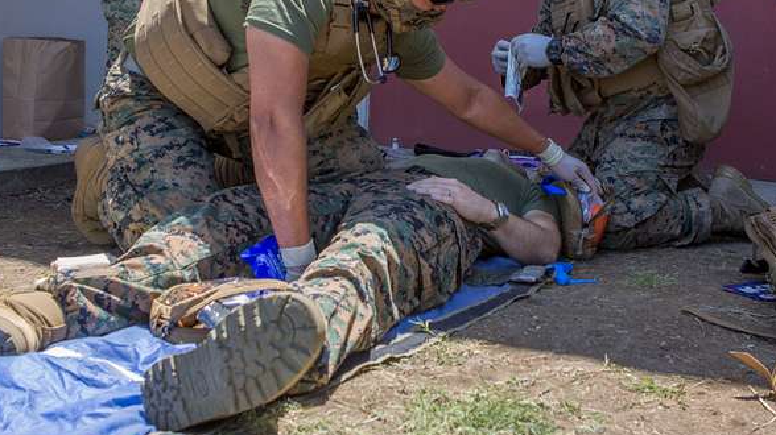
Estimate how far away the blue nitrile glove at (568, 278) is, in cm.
352.9
